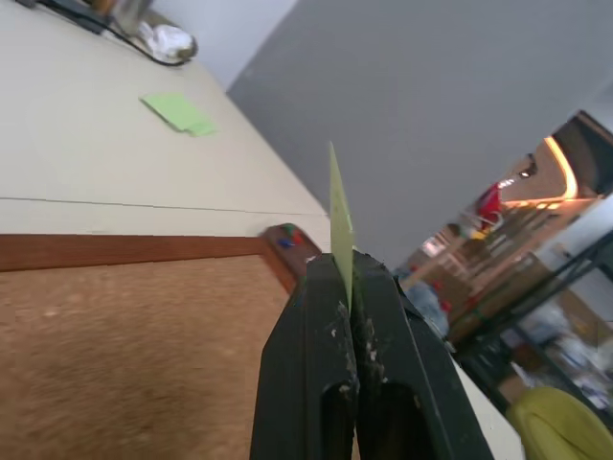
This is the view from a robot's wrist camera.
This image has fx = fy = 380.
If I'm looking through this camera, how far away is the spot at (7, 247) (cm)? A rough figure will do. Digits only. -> 16
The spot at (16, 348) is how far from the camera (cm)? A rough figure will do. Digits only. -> 13
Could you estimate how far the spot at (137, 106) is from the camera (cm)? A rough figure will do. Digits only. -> 40
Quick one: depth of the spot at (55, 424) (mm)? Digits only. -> 126
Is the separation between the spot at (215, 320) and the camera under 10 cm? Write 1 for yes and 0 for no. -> 0
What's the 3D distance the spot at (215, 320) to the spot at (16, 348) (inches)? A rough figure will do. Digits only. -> 4
